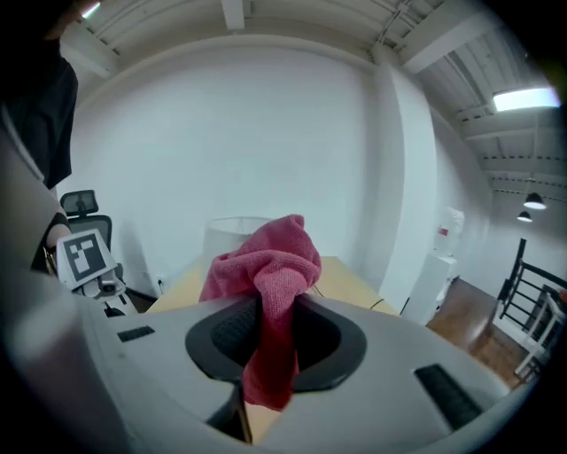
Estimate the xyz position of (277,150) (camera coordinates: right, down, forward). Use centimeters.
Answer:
(-1.7, -51.9, 85.3)

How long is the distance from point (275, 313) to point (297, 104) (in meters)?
1.205

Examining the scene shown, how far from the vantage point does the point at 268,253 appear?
0.099 meters

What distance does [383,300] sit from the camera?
50.4 centimetres

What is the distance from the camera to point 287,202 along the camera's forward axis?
931 mm

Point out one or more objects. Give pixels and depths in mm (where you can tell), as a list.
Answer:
- cloth (265, 265): 98 mm
- shade (235, 233)

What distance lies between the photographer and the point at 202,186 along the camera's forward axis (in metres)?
0.853

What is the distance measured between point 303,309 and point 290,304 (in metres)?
0.011

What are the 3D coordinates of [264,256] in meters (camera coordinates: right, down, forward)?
(-0.012, 0.024, 0.099)

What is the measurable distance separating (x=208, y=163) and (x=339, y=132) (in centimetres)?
100.6

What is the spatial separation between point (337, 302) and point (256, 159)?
3.109 ft

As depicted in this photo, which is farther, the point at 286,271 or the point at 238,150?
the point at 238,150

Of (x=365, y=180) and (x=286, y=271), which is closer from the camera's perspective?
(x=286, y=271)

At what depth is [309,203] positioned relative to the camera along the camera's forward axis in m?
0.946

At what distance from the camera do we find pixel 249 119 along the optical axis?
2.588 feet

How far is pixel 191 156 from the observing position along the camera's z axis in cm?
80.1

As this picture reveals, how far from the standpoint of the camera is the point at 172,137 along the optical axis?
2.460ft

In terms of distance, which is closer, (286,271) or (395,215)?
(286,271)
